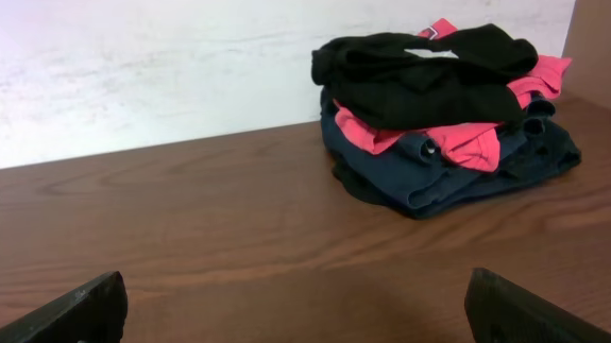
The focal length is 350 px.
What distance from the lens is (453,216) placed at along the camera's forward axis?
374 mm

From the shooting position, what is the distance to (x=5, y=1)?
47.5cm

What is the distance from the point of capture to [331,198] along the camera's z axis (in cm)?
42.4

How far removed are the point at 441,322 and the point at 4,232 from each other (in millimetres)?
517

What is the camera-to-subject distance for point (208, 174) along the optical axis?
0.50 meters

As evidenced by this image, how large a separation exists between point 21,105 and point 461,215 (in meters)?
0.68

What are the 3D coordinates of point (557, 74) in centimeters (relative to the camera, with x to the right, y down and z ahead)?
(27.1, -10.4, 37.8)

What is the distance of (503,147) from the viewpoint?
0.35 metres

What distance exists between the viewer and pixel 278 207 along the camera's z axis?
1.365 feet

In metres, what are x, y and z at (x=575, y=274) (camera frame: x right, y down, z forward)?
(0.228, 0.087, 0.296)

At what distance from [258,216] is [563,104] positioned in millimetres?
543

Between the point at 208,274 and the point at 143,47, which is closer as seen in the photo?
the point at 208,274

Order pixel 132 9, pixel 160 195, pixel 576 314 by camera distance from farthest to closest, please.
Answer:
pixel 132 9 → pixel 160 195 → pixel 576 314

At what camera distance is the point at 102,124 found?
579mm

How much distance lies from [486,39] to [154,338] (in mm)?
468

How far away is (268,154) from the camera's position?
537mm

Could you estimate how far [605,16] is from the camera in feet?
1.78

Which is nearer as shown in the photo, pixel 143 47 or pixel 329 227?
pixel 329 227

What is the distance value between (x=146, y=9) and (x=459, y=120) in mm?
462

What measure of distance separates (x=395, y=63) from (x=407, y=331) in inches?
9.82

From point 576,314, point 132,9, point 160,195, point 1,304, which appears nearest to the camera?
point 576,314

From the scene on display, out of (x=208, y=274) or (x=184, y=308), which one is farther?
(x=208, y=274)

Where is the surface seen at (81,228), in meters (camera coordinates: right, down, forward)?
(-0.278, 0.071, 0.414)
